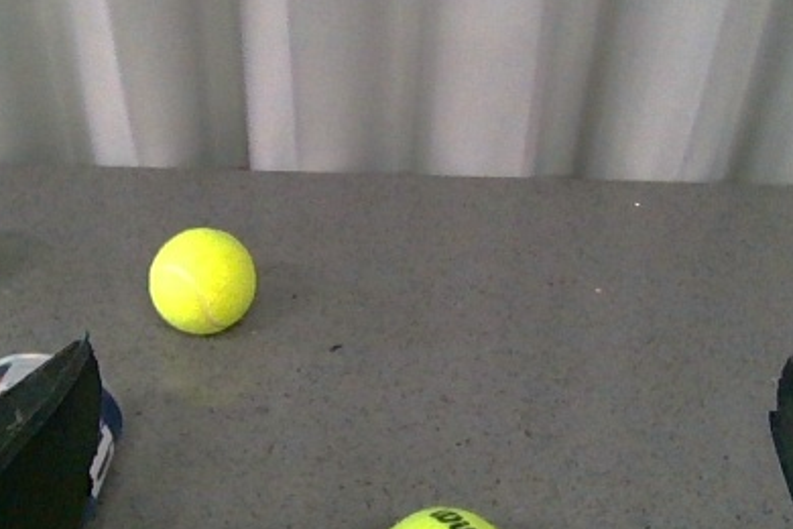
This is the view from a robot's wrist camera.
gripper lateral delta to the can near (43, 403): 4.1 centimetres left
